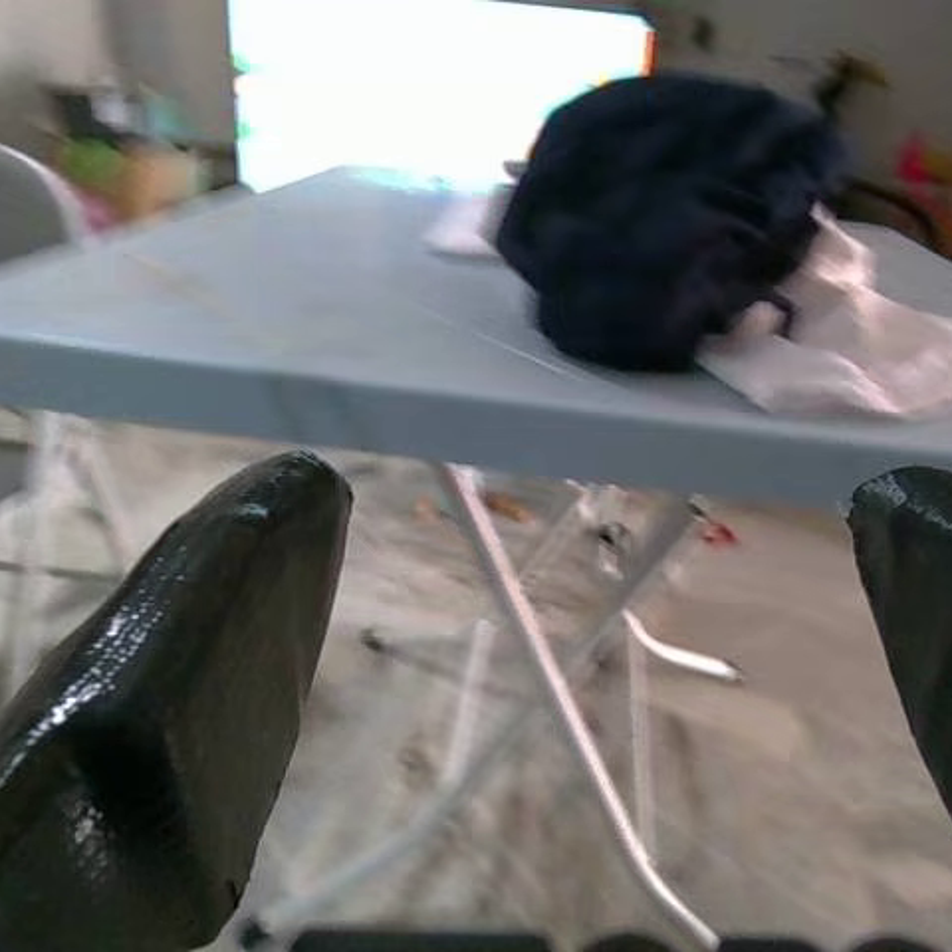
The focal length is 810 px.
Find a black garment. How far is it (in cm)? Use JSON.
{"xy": [657, 219], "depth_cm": 39.8}
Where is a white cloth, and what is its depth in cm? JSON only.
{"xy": [863, 352], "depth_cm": 39.5}
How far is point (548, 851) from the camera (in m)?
1.003
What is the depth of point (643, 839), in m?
1.028
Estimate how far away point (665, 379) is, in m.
0.398
